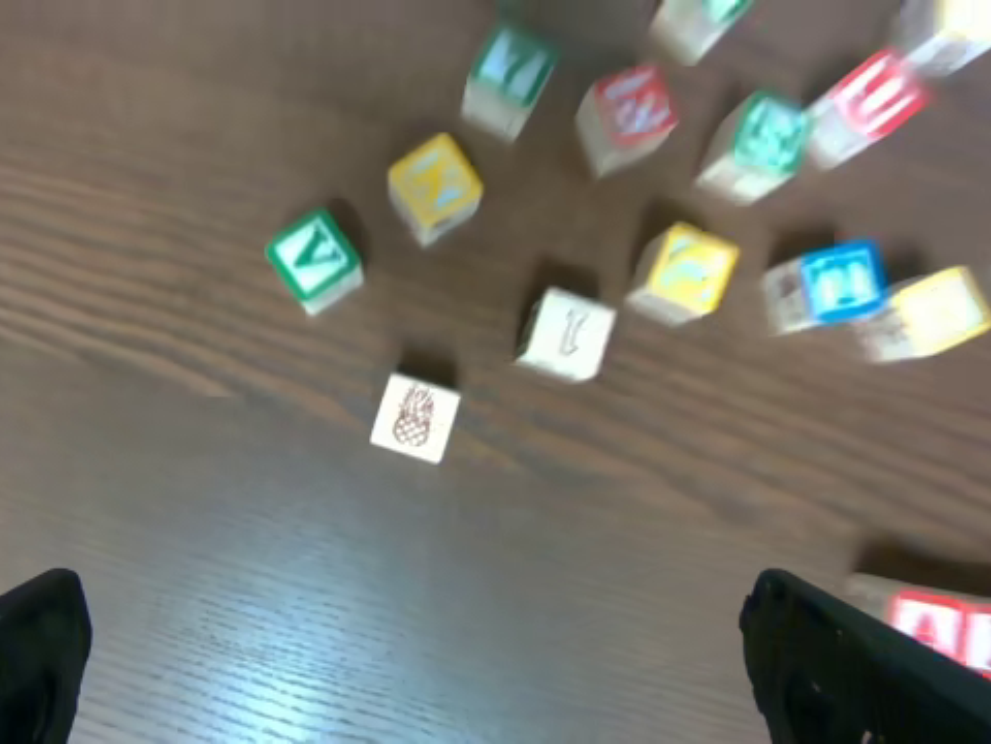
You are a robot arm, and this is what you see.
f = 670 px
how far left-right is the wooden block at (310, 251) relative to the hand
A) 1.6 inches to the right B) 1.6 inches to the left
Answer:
B) 1.6 inches to the left
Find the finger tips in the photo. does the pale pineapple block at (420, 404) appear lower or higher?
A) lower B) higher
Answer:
B) higher
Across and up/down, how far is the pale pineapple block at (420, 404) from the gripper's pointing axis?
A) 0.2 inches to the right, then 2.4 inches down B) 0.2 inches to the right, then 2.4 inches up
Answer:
A) 0.2 inches to the right, then 2.4 inches down
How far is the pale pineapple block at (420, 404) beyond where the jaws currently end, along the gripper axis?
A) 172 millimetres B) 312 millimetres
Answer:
A) 172 millimetres
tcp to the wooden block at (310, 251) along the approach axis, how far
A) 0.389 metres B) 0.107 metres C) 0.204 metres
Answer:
C) 0.204 metres
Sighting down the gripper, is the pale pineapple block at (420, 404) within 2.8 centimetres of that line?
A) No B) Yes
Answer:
A) No
